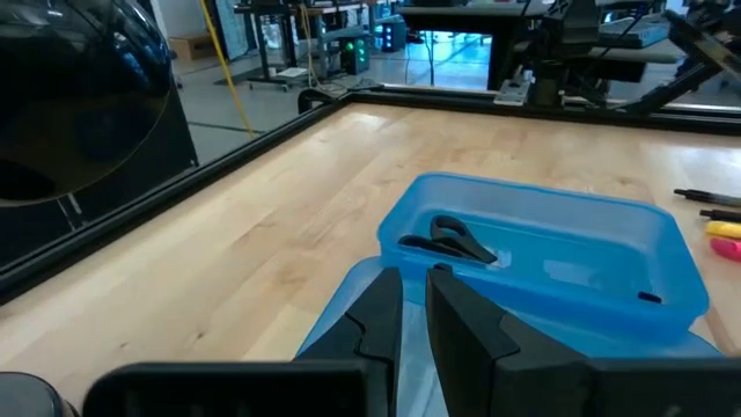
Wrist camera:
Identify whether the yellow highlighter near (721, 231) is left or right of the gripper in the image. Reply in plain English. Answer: From the hand's current position, the yellow highlighter near (721, 231) is to the right.
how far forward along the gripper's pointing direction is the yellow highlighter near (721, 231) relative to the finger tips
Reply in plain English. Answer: Moving straight along its axis, the tool tip reaches the level of the yellow highlighter near (721, 231) after 8.6 in.
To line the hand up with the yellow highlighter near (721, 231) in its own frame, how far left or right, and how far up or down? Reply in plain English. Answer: The sideways and vertical offset from the gripper's axis to the yellow highlighter near (721, 231) is 12.2 in right and 3.0 in down.
